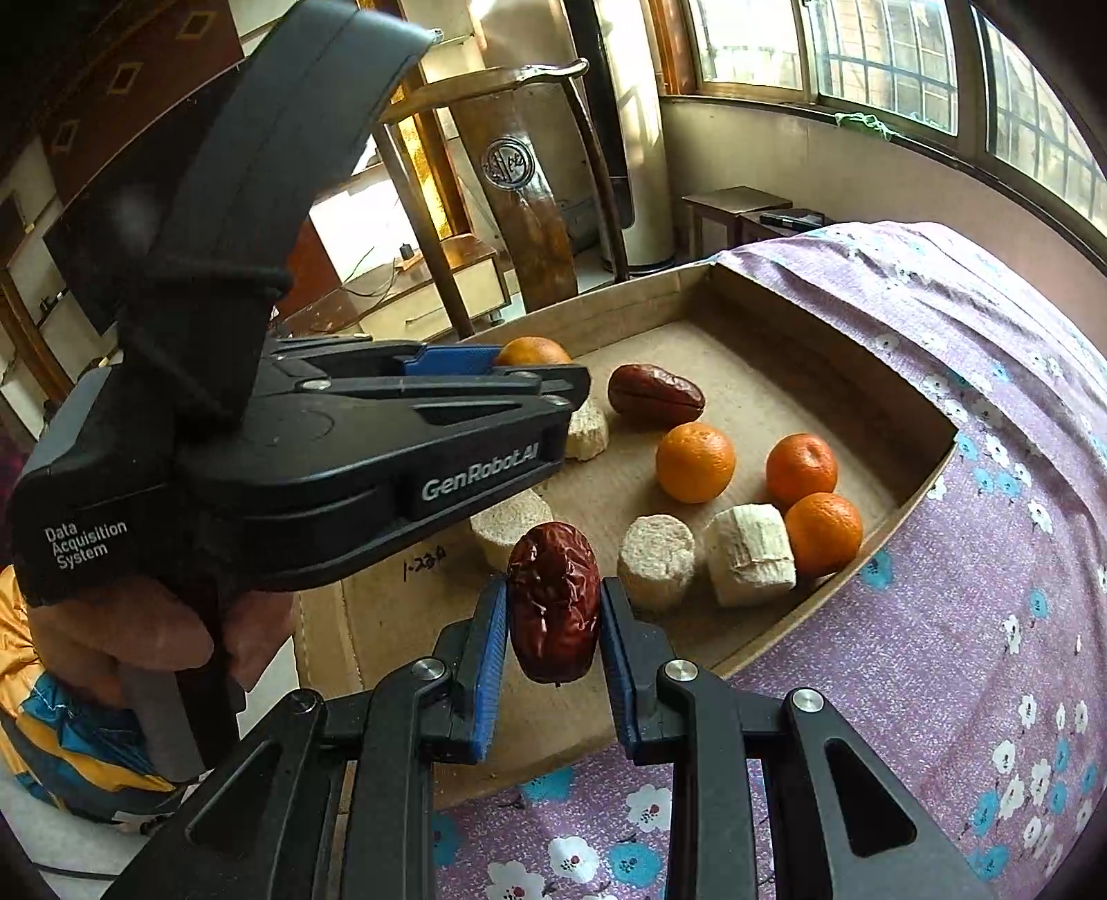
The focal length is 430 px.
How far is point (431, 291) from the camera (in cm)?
149.4
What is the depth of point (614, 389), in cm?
20.3
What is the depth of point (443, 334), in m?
1.65
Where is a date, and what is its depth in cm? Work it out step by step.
Pixel: (554, 601)
Endpoints: (509, 601), (599, 605)
Apparent size = sqrt((599 - 509)^2 + (605 - 601)^2) = 90 px
Real size ≈ 2.4 cm
Depth = focal length * real size / apparent size = 430 * 2.4 / 90 = 11.5 cm
